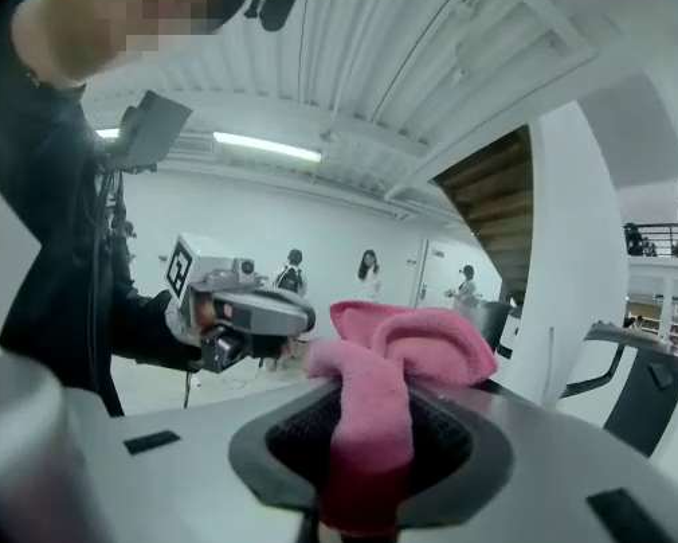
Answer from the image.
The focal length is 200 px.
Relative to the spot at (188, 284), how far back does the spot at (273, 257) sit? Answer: around 10 ft
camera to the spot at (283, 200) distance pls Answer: around 11 ft
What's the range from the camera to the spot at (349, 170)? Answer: around 10 ft
